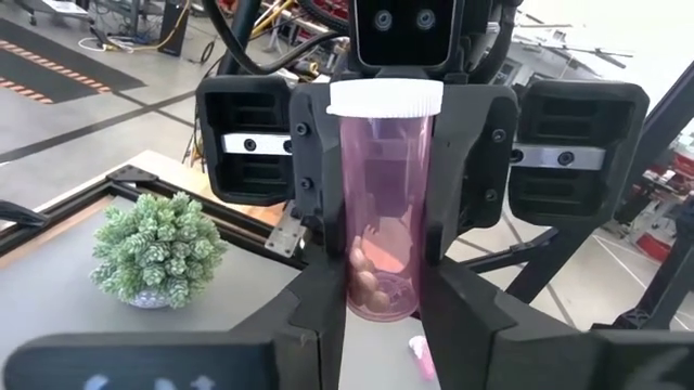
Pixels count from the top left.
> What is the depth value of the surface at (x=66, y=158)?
1875 mm
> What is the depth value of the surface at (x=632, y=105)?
134 mm
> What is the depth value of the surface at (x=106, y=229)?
395 mm
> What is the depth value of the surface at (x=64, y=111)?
2243 mm
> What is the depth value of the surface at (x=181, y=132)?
2621 mm
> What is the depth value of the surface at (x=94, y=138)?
2134 mm
